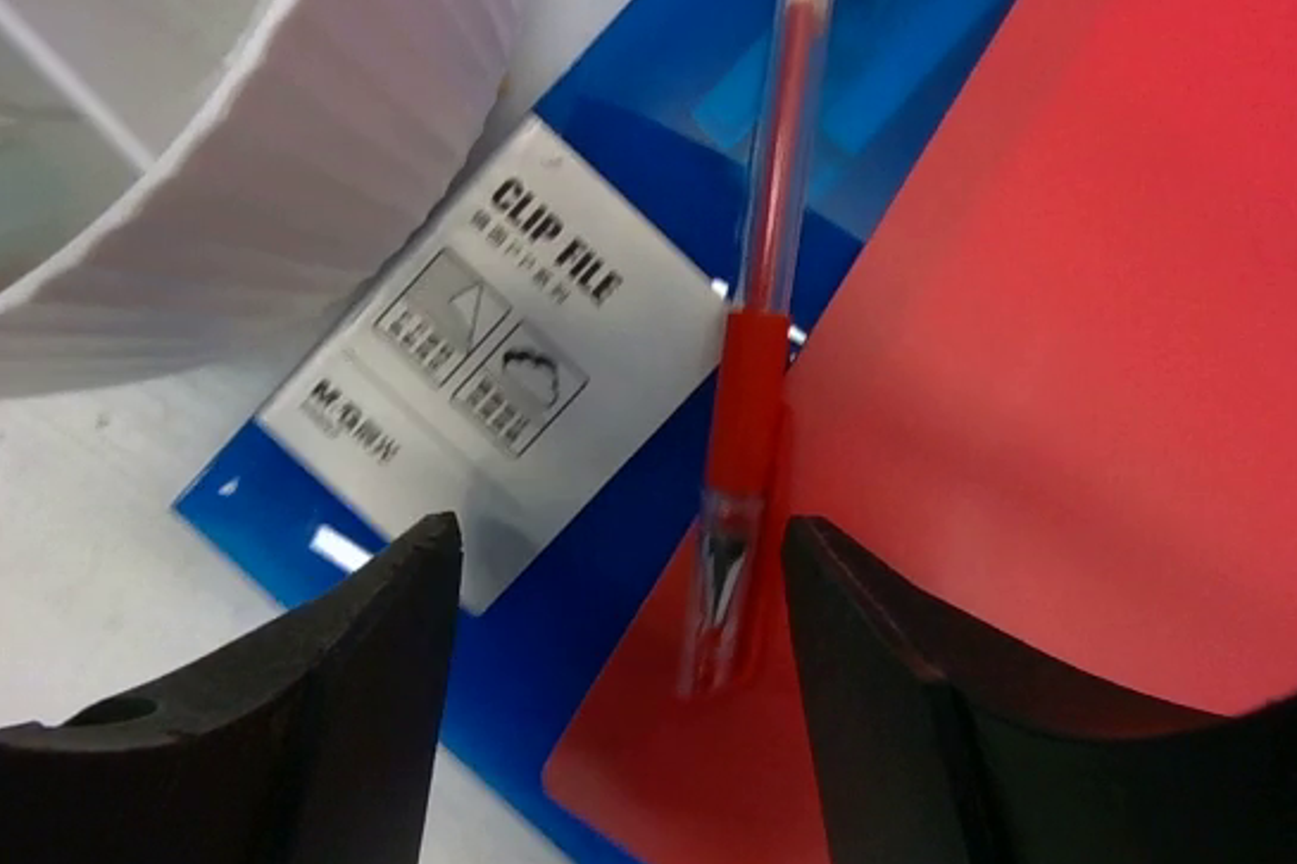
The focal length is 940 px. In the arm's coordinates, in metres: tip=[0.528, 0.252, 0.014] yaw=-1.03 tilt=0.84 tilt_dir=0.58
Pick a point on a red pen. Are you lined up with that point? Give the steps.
Red pen: at (753, 365)
Where the gripper would land if lowered straight down: (622, 529)
Offset right in the picture ~ 0.021 m
Offset up in the picture ~ 0.028 m
Picture right, in the arm's axes = (cos(yaw), sin(yaw)) = (cos(-1.03), sin(-1.03)) = (0.515, -0.857)
Picture up, in the arm's axes = (-sin(yaw), cos(yaw)) = (0.857, 0.515)
Move = offset right * picture right + offset up * picture up = 0.021 * (0.515, -0.857) + 0.028 * (0.857, 0.515) = (0.035, -0.004) m
New position = tip + move = (0.528, 0.252) + (0.035, -0.004) = (0.563, 0.248) m
Length of the move = sqrt(0.035**2 + (-0.004)**2) = 0.035 m
Lined up (within 0.02 m)? 0.035 >= 0.02, so no
